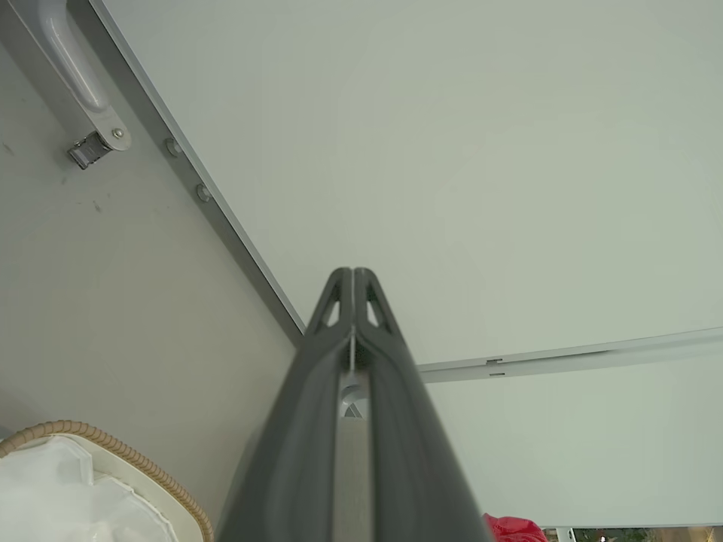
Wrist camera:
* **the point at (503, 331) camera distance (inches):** 32.2
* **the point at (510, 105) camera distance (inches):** 20.6
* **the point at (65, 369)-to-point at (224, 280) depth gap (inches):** 12.6
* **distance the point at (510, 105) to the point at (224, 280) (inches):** 24.0
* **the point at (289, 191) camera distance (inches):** 25.7
